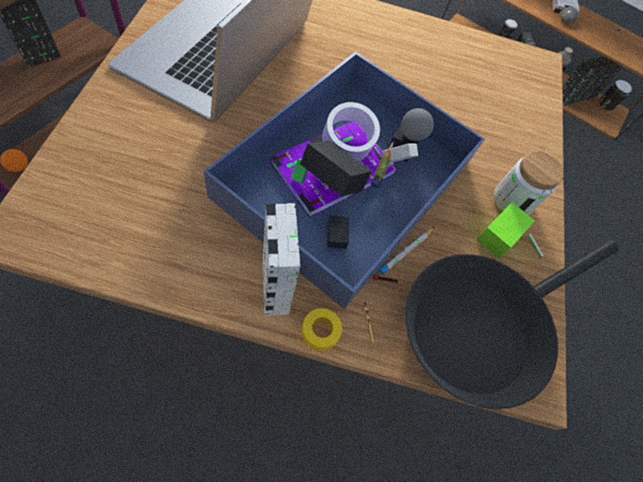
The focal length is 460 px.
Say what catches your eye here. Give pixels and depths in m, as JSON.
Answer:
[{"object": "block", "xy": [335, 168], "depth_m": 0.715}, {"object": "jar", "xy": [529, 182], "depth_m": 0.767}, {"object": "ball", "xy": [417, 124], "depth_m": 0.794}]

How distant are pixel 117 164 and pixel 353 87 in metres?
0.482

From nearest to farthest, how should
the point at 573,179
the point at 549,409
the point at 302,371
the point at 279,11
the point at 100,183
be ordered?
the point at 549,409 → the point at 100,183 → the point at 279,11 → the point at 302,371 → the point at 573,179

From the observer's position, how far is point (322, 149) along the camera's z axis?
73.8 cm

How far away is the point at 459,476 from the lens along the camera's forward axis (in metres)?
1.210

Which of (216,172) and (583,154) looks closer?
(216,172)

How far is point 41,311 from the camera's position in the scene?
125.8cm

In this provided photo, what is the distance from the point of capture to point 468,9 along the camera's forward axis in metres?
2.158

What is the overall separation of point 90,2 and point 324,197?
165.6 cm

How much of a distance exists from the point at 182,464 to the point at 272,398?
27.0 cm

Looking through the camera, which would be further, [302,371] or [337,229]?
[302,371]

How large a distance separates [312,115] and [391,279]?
0.366 meters

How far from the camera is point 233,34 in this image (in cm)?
69.9

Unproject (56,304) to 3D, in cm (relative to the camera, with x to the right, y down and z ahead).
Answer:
(-73.8, 17.6, 127.3)

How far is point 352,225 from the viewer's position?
2.589ft

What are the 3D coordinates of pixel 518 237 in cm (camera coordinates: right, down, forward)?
(33.3, -0.6, 77.4)

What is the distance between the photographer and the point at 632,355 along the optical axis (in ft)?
4.736

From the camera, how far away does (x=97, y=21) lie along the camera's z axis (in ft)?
5.880
